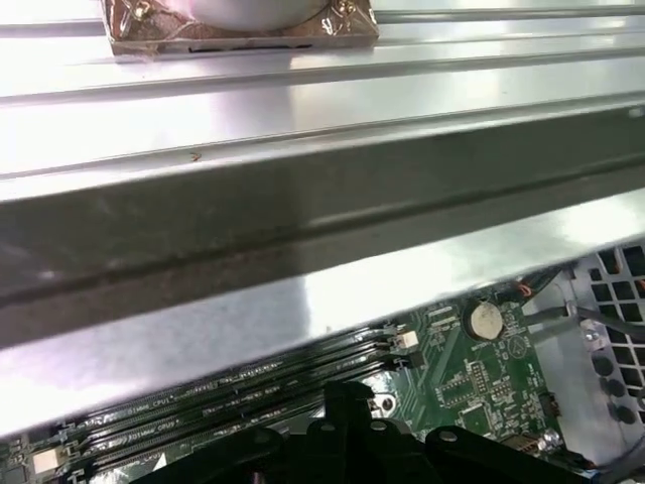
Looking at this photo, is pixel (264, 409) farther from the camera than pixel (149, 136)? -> No
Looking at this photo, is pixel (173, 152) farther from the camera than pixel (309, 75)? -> No
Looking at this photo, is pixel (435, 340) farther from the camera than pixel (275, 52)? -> No
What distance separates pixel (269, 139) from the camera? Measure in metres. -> Somewhere near 0.228 metres.
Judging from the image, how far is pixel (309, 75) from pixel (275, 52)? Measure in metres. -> Best guess: 0.024 metres.
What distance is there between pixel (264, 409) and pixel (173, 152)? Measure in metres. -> Straight line: 0.138 metres.
